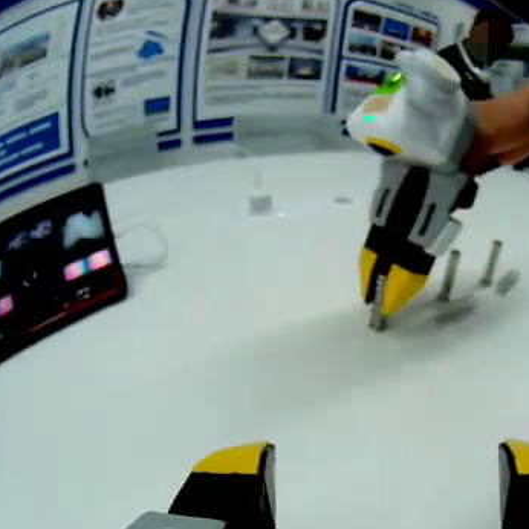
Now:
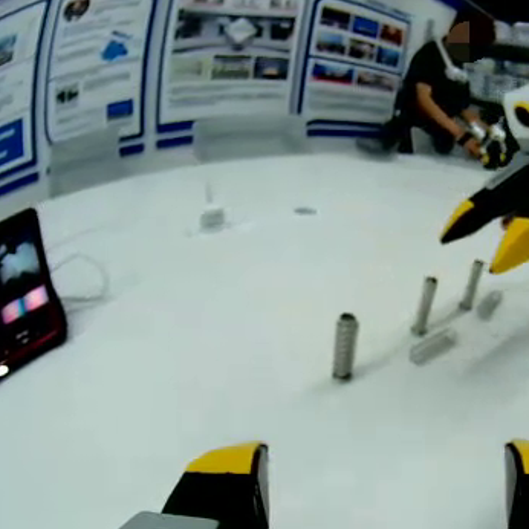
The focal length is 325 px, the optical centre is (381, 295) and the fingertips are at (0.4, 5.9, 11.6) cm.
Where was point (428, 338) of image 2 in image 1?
[451, 311]
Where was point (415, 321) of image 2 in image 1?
[439, 292]
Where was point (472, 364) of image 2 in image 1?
[490, 339]
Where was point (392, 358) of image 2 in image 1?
[417, 329]
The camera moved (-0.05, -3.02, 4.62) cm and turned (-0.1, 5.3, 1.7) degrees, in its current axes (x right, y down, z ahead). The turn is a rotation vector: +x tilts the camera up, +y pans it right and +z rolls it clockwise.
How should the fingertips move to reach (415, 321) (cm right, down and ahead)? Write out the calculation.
Match in image 1: (439, 292)
Lens distortion: small
Without the rotation = (439, 292) rotated by (0.1, -5.3, -1.7) degrees = (408, 290)
Disparity in y = 290 − 321 = -31 px
Pixels from centre = 290 − 295 = -5 px
Depth = (focal length × move down − pixels from centre × move ahead) / disparity = (325 × (-3.02) − (-5) × 4.62) / (-31) = (-981.5 − (-23.1)) / (-31) = -958.4 / (-31) = 30.9 cm
Right of the camera = (x − centre x) × depth / focal length = (415 − 381) × 30.9 / 325 = 3.2 cm
Down from the camera = (y − centre y) × depth / focal length = (321 − 295) × 30.9 / 325 = 2.5 cm
From the fingertips = (right, down, depth) − fingertips = (3.2, 2.5, 30.9) − (0.4, 5.9, 11.6) = (2.8, -3.4, 19.3) cm
Between the fingers? no
